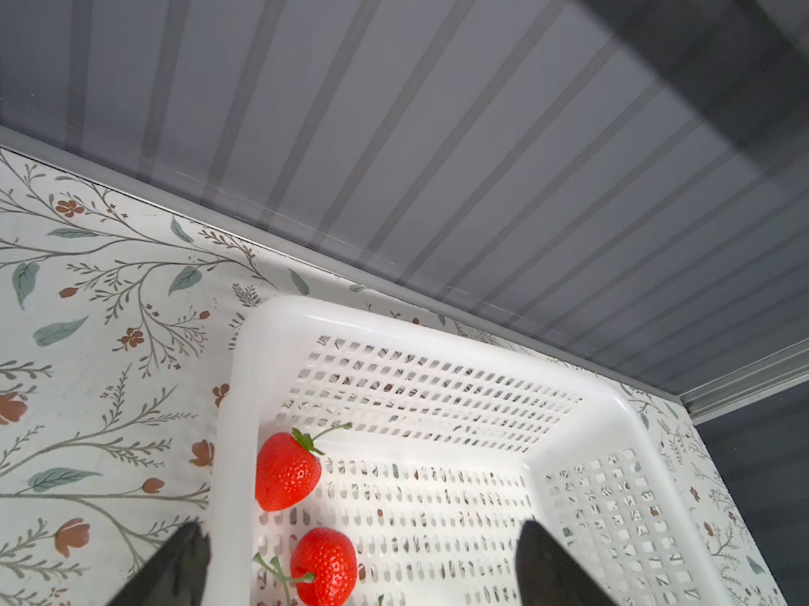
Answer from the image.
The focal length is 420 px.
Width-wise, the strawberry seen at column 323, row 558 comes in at 0.038 meters.
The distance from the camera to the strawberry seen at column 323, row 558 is 0.233 meters.
